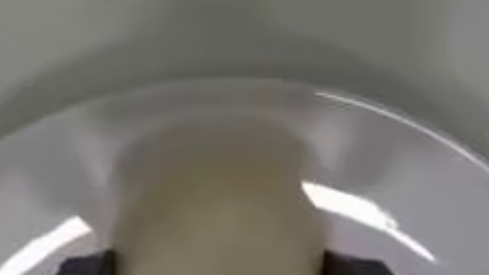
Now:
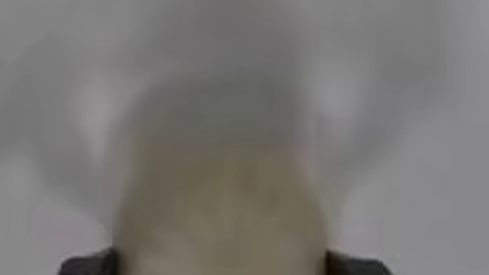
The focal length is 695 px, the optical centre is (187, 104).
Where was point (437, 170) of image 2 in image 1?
out of view
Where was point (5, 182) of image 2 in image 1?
out of view
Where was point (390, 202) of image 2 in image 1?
out of view
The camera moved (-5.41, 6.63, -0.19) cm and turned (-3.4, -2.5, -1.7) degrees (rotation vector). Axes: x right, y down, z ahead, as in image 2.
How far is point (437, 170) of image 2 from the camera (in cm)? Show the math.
In image 1: out of view, so can't triangulate
Depth ~ 25.8 cm
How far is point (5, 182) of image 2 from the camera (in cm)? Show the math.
In image 1: out of view, so can't triangulate
Depth ~ 23.1 cm
